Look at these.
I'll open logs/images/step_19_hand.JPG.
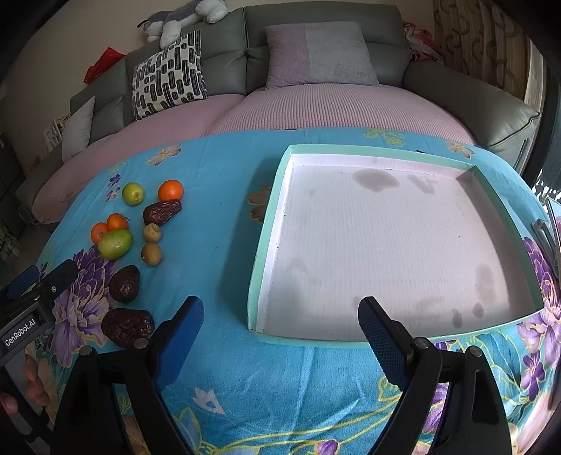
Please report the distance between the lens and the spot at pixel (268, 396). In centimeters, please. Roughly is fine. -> 12cm
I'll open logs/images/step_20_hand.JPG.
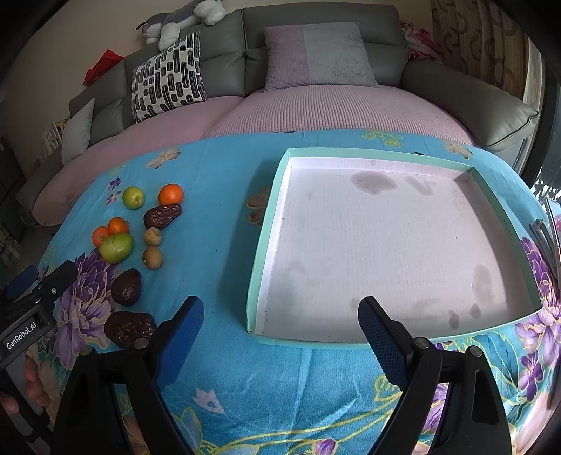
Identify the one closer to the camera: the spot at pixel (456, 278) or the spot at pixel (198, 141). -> The spot at pixel (456, 278)
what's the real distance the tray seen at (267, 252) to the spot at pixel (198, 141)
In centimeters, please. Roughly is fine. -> 35cm
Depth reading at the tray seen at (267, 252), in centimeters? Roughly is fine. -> 17cm
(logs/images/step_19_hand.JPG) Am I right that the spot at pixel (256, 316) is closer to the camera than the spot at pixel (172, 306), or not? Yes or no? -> Yes
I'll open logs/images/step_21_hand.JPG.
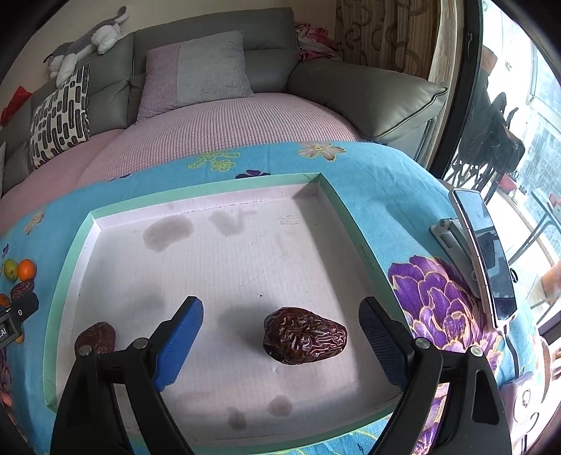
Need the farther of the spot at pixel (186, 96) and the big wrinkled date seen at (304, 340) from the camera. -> The spot at pixel (186, 96)
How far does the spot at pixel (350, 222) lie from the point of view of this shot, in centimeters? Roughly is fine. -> 19cm
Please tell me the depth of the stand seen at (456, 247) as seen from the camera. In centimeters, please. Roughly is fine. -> 19cm
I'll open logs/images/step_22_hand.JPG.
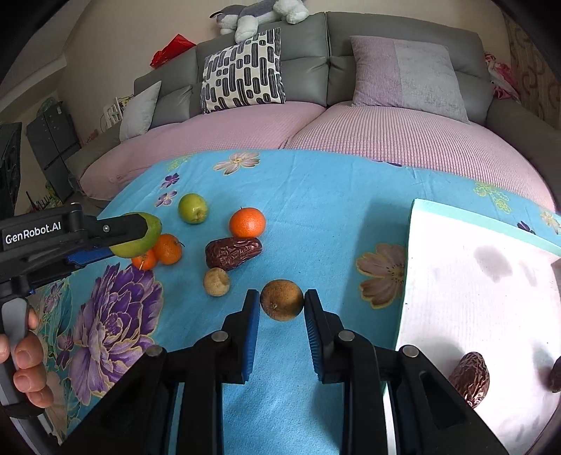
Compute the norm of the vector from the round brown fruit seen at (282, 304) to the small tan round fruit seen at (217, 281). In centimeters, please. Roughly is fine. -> 8cm
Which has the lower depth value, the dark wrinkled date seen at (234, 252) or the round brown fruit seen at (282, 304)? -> The round brown fruit
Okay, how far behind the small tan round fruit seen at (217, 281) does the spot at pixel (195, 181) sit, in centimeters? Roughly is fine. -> 16cm
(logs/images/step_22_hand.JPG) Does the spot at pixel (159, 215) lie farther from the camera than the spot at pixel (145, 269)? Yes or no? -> Yes
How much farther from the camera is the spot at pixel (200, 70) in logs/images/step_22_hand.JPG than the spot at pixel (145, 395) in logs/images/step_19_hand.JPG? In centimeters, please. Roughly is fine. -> 89cm
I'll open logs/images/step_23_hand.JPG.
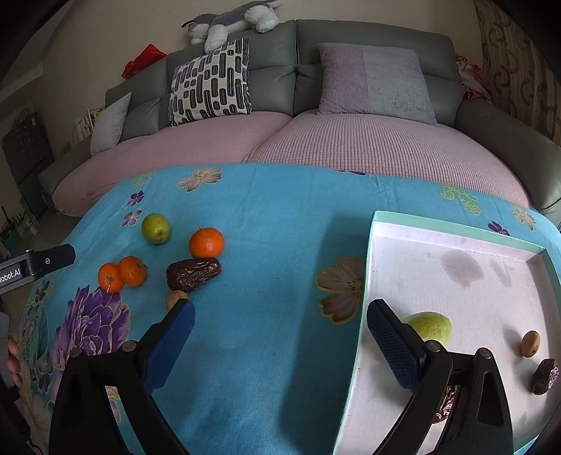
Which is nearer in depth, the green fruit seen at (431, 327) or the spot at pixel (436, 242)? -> The green fruit seen at (431, 327)
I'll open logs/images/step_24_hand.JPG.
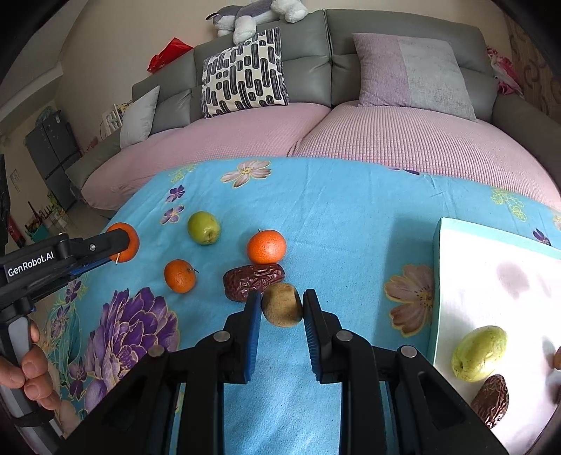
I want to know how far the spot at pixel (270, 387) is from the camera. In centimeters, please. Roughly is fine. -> 13cm
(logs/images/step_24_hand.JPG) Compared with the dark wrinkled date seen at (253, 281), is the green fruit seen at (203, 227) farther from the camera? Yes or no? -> Yes
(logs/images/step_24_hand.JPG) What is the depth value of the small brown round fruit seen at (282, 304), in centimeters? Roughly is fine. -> 11cm
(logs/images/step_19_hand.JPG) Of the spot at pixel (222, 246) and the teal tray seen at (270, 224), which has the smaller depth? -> The teal tray seen at (270, 224)
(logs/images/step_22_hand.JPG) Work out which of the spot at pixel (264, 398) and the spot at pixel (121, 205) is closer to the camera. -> The spot at pixel (264, 398)
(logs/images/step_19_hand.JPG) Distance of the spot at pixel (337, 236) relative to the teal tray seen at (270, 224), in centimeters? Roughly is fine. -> 6cm
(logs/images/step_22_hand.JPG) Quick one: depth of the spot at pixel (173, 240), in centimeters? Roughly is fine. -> 22cm
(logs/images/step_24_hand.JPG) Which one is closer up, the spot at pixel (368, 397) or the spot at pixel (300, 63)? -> The spot at pixel (368, 397)
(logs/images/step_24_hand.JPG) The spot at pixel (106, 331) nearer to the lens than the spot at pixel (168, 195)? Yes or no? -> Yes
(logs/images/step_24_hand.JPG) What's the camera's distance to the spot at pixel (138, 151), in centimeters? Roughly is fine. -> 81cm
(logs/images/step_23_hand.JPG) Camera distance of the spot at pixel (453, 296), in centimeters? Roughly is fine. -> 14cm
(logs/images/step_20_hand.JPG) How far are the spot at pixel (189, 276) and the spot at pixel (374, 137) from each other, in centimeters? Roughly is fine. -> 36cm
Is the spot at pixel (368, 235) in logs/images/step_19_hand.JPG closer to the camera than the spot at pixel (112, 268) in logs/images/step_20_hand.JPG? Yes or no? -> Yes
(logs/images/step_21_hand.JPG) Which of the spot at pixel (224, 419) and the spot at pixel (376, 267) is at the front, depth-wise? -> The spot at pixel (224, 419)
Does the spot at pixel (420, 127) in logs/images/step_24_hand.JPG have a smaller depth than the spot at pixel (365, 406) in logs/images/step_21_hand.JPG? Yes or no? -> No
